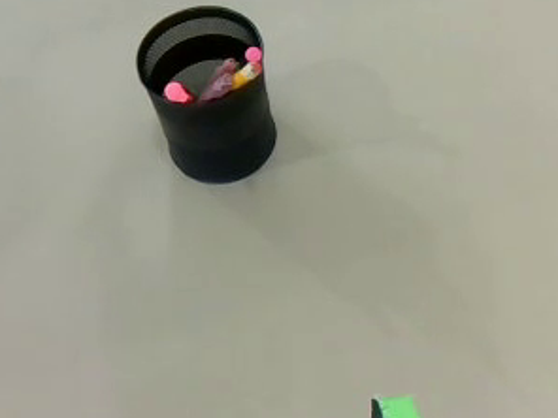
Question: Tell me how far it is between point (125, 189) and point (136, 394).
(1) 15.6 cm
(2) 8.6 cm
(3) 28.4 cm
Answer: (1)

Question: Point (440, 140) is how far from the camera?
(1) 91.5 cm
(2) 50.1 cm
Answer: (2)

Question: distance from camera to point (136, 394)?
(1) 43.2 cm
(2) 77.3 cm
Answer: (1)

